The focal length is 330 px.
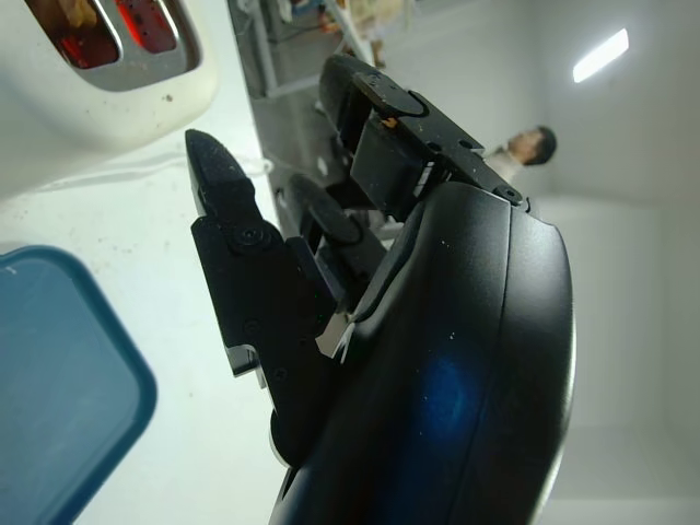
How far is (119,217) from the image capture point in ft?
0.95

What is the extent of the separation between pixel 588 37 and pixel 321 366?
12.717 feet

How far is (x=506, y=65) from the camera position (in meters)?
3.08

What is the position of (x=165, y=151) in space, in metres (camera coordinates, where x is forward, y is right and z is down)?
(0.354, -0.186, -0.114)

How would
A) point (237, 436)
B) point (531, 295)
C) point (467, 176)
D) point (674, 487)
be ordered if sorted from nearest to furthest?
1. point (531, 295)
2. point (467, 176)
3. point (237, 436)
4. point (674, 487)

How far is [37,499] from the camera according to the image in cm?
19.5

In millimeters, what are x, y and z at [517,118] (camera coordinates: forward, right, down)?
(3130, 1718, -1322)

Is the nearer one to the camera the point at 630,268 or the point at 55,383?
the point at 55,383

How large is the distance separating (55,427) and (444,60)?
3843mm

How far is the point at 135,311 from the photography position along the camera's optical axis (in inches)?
11.42

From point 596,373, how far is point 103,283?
3614 mm

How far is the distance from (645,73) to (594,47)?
1.599 feet

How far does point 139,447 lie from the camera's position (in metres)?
0.27

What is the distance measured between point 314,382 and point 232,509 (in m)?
0.41

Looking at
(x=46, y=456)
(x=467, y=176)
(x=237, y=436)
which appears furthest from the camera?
(x=237, y=436)

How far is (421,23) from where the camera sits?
3.22 m

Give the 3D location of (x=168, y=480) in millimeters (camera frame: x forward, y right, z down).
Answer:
(294, -153, 202)

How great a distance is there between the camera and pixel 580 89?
2.83 metres

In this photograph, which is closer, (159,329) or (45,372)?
(45,372)

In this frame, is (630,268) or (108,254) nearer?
(108,254)

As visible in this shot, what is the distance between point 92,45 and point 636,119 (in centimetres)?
357.5

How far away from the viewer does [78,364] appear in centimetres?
23.4

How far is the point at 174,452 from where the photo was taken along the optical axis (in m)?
0.30
